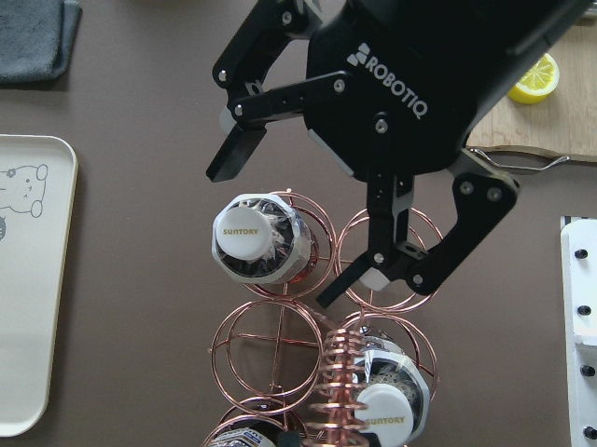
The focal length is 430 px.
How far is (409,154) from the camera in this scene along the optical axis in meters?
0.172

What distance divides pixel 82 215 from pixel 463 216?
42.3cm

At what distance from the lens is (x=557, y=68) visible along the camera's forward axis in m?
0.491

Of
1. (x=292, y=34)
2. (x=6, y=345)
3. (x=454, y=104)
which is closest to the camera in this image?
(x=454, y=104)

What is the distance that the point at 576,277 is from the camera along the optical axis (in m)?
0.459

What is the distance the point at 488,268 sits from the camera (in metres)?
0.471

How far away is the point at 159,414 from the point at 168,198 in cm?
22.3

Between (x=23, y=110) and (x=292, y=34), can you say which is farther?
(x=23, y=110)

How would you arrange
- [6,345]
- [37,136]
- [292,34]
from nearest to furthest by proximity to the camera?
[292,34], [6,345], [37,136]

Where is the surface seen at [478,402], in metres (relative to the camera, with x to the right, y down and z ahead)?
(0.183, 0.181, 0.443)

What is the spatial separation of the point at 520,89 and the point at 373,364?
0.362 metres

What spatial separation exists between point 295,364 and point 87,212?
276mm

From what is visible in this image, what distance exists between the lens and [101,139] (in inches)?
19.14

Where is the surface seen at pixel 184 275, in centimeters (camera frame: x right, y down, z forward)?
(-12.2, 5.2, 46.0)

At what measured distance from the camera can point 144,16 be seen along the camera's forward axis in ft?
1.699

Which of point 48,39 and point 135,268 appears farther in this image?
point 48,39

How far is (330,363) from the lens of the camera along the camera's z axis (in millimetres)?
298

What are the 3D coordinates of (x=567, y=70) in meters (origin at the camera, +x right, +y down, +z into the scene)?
(0.319, -0.185, 0.513)

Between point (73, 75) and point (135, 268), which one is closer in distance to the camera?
point (135, 268)

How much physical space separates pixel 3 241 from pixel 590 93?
2.230 feet

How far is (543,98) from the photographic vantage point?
19.23 inches

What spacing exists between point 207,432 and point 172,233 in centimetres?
20.6

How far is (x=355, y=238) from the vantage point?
0.473 meters
